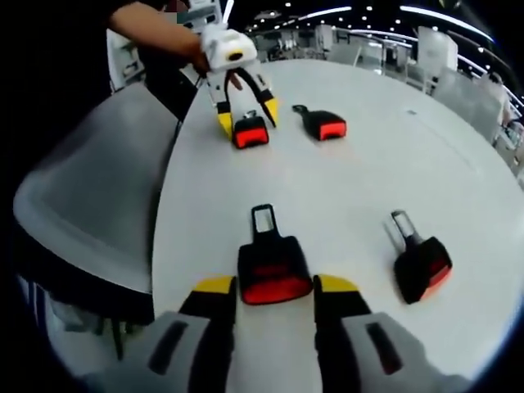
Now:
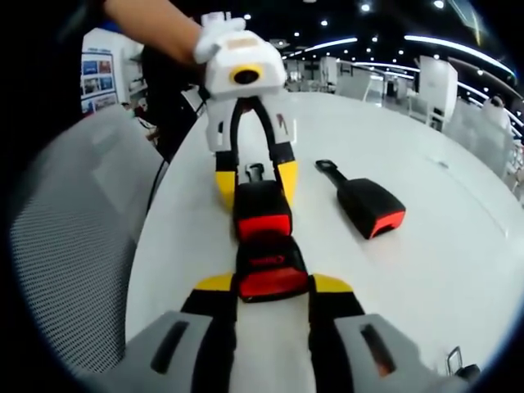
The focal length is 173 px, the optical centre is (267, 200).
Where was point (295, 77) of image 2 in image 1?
[290, 45]
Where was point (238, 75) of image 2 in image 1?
[230, 56]
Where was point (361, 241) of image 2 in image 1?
[316, 144]
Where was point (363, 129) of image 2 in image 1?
[341, 86]
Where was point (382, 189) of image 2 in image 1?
[333, 113]
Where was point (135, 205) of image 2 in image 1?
[160, 147]
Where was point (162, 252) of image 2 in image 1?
[186, 165]
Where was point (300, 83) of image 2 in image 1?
[296, 51]
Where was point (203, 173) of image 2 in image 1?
[210, 122]
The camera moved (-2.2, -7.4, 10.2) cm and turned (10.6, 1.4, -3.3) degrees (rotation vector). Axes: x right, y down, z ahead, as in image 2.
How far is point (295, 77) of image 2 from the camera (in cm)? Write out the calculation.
Same point in image 1: (290, 45)
Lens distortion: too large to triangulate
Depth ≈ 485.8 cm
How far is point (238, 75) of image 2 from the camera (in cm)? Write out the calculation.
Same point in image 1: (230, 56)
Lens distortion: too large to triangulate
Depth ≈ 11.1 cm
